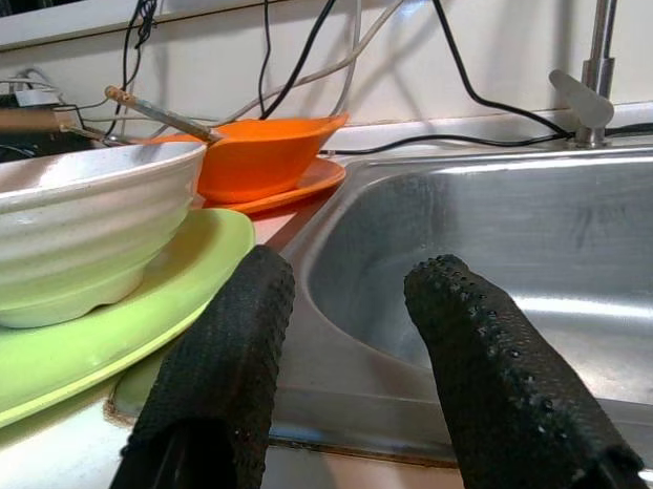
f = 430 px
What's nearer the camera in this picture, the spot at (542, 297) or the spot at (637, 156)?
spot at (637, 156)
Work out how far the spot at (45, 226) is from the camera's viewpoint. Measure in cm. Just the number.
14.3
depth of the spot at (489, 197)
Measure in cm. Just the number.
45.6
Work out which of the spot at (367, 225) and the spot at (249, 64) is closer to the camera.
spot at (367, 225)
What's the camera's distance to the spot at (622, 139) in cm? Just the number.
47.9
